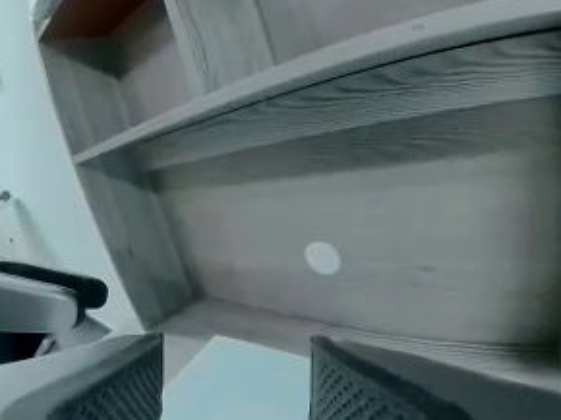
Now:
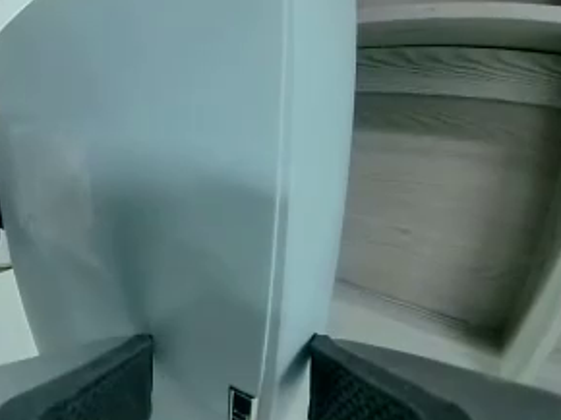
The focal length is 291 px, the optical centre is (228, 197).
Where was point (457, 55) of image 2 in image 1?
[446, 61]
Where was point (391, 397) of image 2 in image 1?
on the gripper
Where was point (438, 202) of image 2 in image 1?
[461, 230]
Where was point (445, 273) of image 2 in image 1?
[486, 302]
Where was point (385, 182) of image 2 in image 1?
[396, 222]
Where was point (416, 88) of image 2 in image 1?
[406, 111]
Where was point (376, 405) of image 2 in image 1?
on the gripper
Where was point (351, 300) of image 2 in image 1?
hidden
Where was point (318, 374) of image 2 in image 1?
on the gripper
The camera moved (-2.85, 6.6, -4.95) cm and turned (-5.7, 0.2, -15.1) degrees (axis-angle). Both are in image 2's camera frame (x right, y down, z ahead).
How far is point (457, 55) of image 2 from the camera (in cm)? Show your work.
In image 1: (446, 61)
Lens distortion: too large to triangulate
Depth by eye ≈ 24.3 cm
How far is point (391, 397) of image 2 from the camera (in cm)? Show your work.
In image 1: it moves with the camera, so can't triangulate
Depth by eye ≈ 6.0 cm
